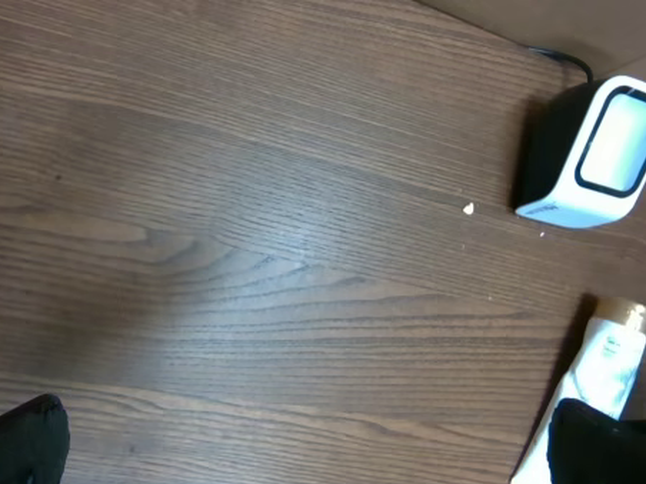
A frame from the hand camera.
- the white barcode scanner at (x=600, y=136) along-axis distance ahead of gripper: 12.6 in
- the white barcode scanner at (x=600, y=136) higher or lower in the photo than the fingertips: higher
